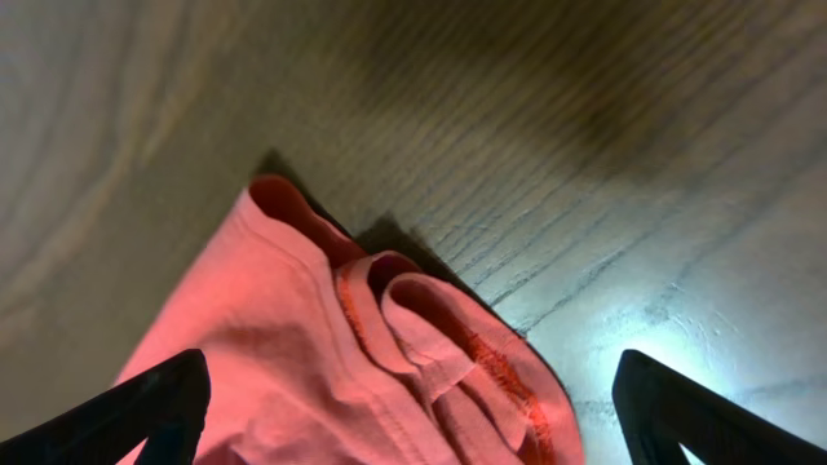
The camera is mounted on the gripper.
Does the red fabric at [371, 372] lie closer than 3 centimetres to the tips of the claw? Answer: No.
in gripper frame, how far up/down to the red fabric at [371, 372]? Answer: 4.4 centimetres down.
